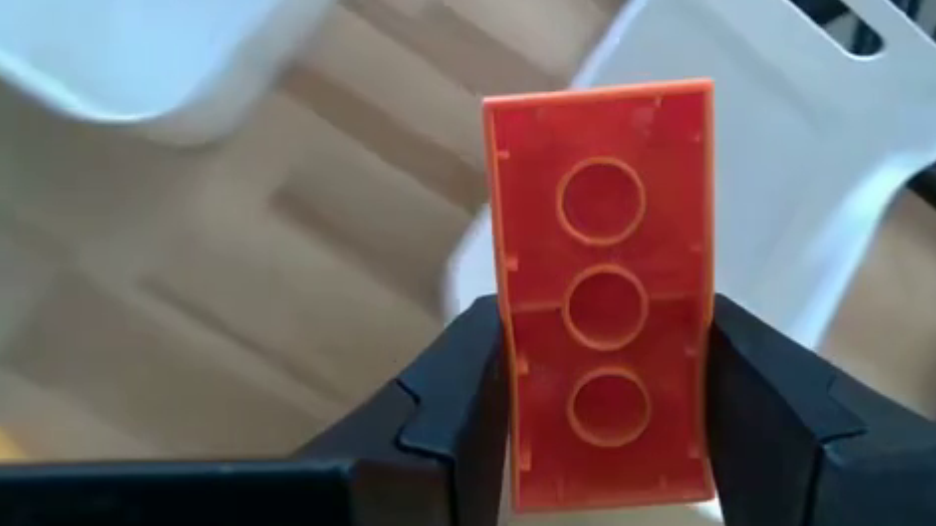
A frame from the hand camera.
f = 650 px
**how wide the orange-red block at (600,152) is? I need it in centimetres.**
I'd say 3.0 centimetres.

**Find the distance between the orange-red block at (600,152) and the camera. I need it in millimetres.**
I'd say 89 millimetres.

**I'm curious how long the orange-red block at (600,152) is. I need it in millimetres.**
I make the orange-red block at (600,152) about 61 millimetres.

